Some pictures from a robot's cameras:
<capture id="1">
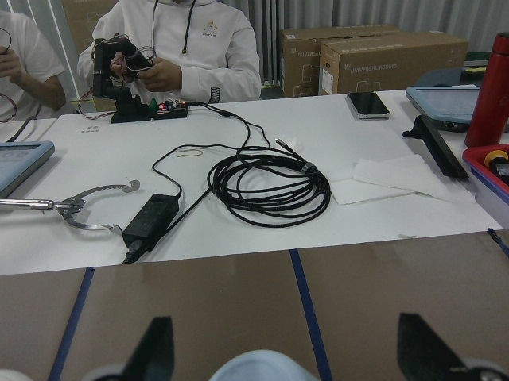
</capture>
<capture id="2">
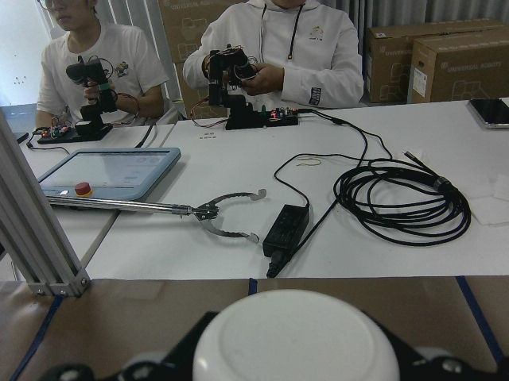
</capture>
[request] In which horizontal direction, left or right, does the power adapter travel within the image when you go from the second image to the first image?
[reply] left
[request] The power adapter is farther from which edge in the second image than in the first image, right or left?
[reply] left
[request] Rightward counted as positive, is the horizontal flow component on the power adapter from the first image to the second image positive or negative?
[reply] positive
